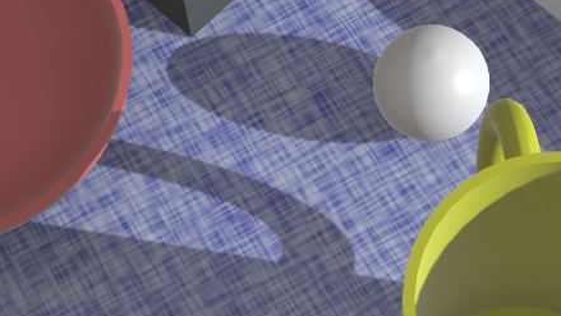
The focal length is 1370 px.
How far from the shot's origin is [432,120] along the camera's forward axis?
0.452 m

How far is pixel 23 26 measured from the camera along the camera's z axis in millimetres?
501

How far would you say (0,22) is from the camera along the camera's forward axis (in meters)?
0.503

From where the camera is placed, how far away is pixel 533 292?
43.5 centimetres

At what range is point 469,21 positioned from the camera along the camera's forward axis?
1.640ft

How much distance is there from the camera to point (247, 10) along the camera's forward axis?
1.662 ft
